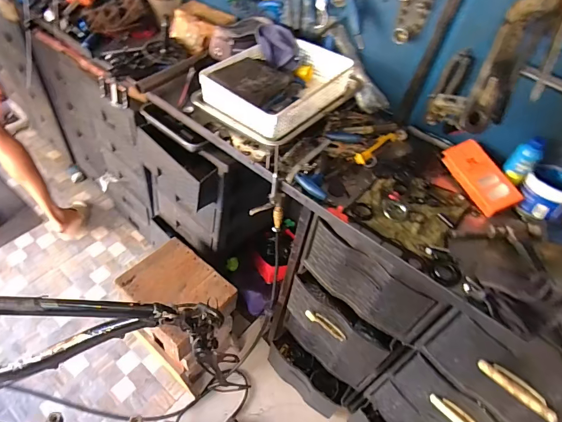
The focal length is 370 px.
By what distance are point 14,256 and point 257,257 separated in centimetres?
105.8

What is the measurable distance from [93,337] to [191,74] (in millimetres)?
742

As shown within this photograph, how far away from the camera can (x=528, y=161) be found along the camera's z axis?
846 mm

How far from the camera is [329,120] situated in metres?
0.986

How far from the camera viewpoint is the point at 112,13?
3.757ft

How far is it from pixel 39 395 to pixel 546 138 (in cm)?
164.3

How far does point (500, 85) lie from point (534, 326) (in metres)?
0.421

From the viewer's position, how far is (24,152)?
4.775 feet

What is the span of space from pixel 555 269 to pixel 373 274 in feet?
1.206

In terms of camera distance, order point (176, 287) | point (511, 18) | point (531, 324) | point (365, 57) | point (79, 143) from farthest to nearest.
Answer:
1. point (79, 143)
2. point (176, 287)
3. point (365, 57)
4. point (531, 324)
5. point (511, 18)

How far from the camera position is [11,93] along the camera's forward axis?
1.912 metres

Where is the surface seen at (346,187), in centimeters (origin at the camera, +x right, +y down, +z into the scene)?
(14.8, -5.5, 86.2)

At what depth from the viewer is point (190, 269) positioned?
1.169m

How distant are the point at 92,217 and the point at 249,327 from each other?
3.012 ft

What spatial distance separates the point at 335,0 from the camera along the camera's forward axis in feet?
3.095

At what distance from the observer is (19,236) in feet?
5.185

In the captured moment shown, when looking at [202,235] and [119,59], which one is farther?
[202,235]

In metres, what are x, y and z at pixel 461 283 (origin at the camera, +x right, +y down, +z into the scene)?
(0.342, 0.138, 0.731)

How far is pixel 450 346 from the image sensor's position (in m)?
0.828

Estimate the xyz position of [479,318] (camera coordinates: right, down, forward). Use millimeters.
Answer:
(363, 198, 708)

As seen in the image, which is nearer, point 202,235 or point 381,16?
point 381,16

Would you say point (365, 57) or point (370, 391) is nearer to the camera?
point (365, 57)

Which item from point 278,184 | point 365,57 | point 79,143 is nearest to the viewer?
point 278,184
